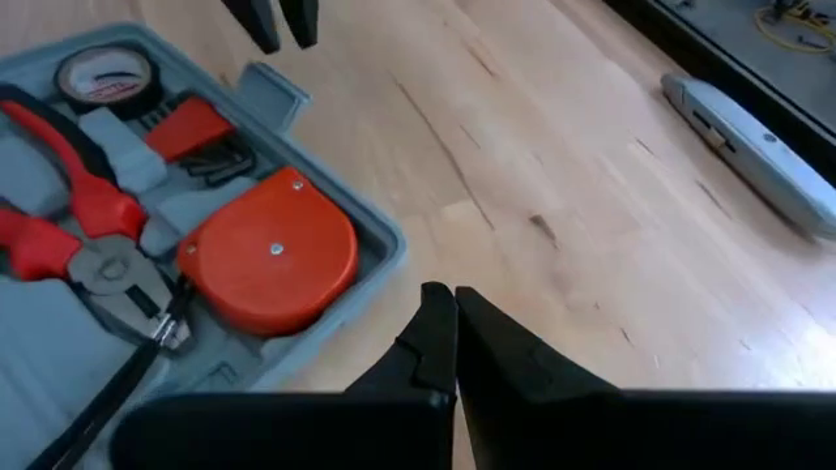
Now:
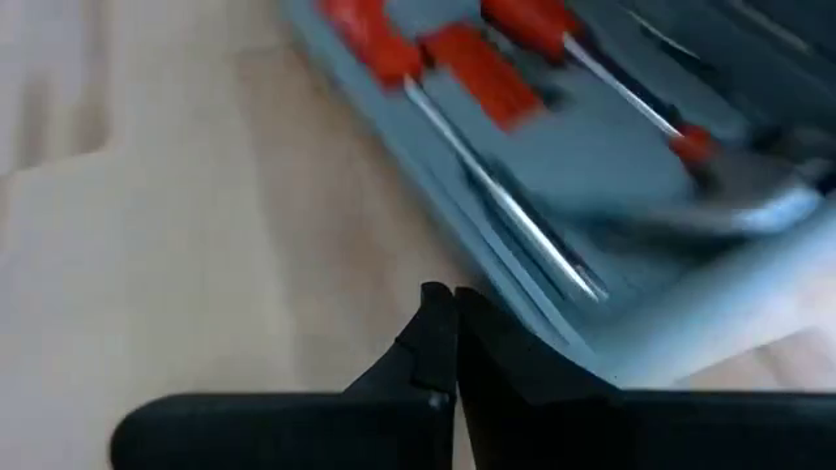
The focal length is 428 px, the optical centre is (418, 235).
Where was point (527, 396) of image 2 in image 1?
on the gripper
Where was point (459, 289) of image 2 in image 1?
on the gripper
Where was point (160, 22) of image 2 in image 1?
out of view
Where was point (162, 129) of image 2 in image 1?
out of view
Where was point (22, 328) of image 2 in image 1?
out of view
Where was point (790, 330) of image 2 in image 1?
hidden
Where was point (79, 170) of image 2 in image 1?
out of view
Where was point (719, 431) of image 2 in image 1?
on the gripper
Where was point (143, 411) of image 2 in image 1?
on the gripper
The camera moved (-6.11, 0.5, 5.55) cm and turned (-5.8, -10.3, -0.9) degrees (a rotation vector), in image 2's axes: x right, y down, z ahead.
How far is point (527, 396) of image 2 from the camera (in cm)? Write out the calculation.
In image 1: it moves with the camera, so can't triangulate
Depth ≈ 5.8 cm
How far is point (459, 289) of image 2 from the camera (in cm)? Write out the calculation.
In image 1: it moves with the camera, so can't triangulate
Depth ≈ 10.5 cm
